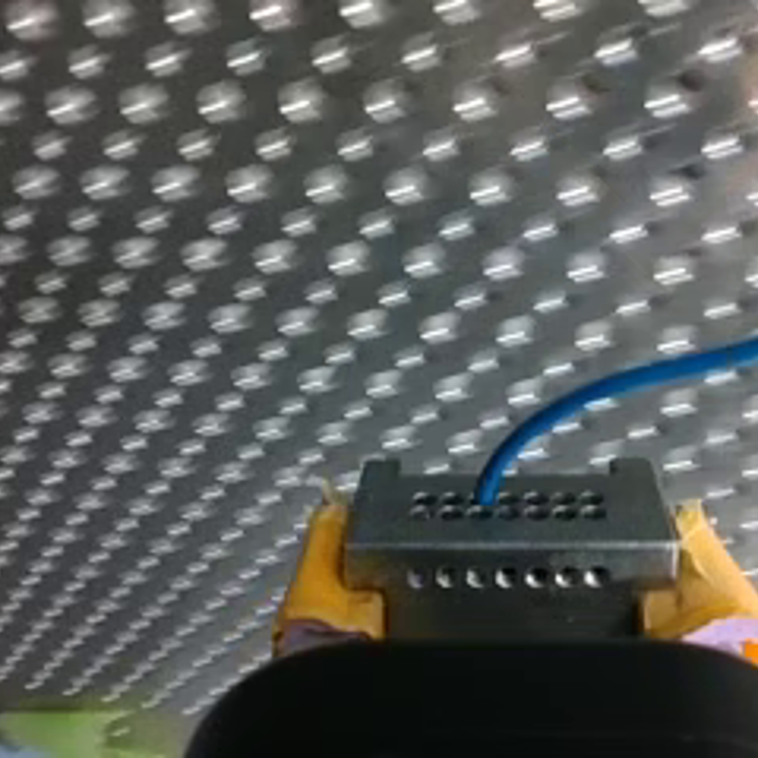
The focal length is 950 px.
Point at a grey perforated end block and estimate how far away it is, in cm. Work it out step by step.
Position in the image: (497, 522)
Edges: (345, 549), (677, 549)
Span in pixels = 677 - 345 = 332 px
Actual span ≈ 4.5 cm
Distance from the camera = focal length · actual span / span in pixels = 950 · 4.5 / 332 = 12.9 cm
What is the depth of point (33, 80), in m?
0.222
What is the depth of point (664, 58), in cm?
18.6
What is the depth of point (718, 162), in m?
0.197
